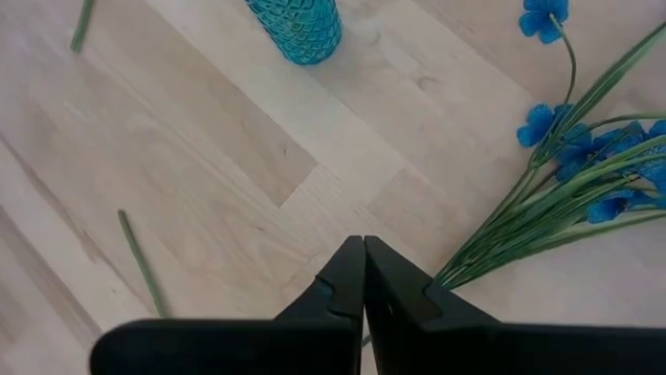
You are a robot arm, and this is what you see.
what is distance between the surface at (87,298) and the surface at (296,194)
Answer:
214 mm
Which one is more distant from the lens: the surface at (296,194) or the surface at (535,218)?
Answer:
the surface at (296,194)
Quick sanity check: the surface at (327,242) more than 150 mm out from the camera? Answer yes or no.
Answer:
yes
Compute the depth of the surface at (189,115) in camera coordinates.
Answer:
290 mm
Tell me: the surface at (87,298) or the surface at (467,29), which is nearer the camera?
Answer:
the surface at (467,29)
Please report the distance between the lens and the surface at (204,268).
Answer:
279 mm
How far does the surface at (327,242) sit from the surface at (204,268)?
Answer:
106 mm
